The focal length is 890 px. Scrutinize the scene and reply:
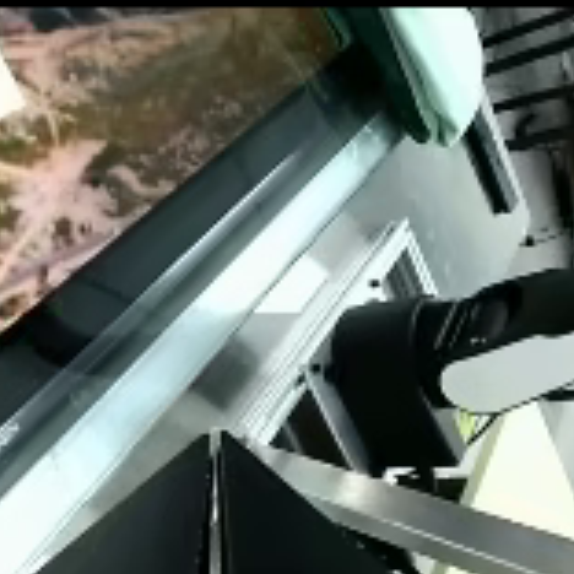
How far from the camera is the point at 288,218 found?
721 millimetres

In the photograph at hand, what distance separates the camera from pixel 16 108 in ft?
1.65

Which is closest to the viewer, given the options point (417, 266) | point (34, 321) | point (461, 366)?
point (34, 321)

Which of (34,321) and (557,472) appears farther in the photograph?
(557,472)

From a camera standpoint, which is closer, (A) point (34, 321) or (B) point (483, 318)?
(A) point (34, 321)

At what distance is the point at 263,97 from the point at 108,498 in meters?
0.35

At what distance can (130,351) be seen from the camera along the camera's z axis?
55.8 cm

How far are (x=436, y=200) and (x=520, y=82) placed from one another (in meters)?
2.54

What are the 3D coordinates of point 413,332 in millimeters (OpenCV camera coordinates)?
(95, 35, 677)

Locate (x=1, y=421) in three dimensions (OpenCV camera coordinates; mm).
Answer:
(-159, 75, 480)

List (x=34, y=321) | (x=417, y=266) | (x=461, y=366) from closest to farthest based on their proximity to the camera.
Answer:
(x=34, y=321) → (x=461, y=366) → (x=417, y=266)

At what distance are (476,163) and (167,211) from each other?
1.856 ft

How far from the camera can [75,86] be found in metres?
0.55

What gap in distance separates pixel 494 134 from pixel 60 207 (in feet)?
2.33

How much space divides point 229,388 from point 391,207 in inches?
12.58

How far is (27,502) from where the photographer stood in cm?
47.1

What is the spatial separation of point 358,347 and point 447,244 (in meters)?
0.31

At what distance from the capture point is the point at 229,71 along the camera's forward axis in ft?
2.25

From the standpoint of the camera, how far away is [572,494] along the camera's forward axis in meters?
1.04

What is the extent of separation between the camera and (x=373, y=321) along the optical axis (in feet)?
2.30

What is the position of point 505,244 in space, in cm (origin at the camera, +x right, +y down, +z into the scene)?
(26.7, -5.1, 111.2)

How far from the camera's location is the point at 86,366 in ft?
1.74
